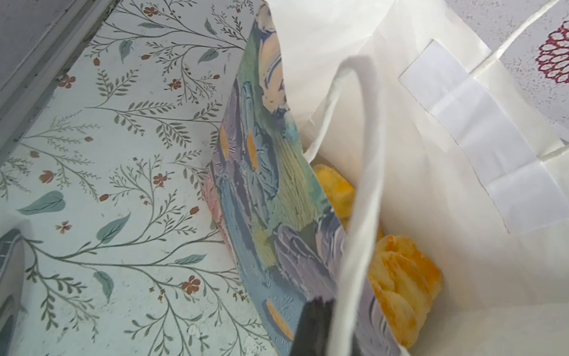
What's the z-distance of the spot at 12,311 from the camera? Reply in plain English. The estimated depth of the spot at 12,311 from the camera is 29.9 cm.
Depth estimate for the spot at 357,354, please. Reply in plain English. Looking through the camera, the spot at 357,354 is about 7.7 cm away.
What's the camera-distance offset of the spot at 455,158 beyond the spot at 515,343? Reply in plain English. The depth of the spot at 455,158 exceeds that of the spot at 515,343 by 2.9 cm.
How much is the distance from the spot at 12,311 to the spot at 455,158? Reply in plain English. distance from the spot at 12,311 to the spot at 455,158 is roughly 35.4 cm
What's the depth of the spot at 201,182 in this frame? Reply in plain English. Seen from the camera, the spot at 201,182 lies at a depth of 37.8 cm.
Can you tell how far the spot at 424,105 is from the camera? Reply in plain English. In this image, the depth of the spot at 424,105 is roughly 20.8 cm.
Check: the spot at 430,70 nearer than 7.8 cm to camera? no
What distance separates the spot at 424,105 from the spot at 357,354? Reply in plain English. The spot at 424,105 and the spot at 357,354 sit about 17.4 cm from each other.
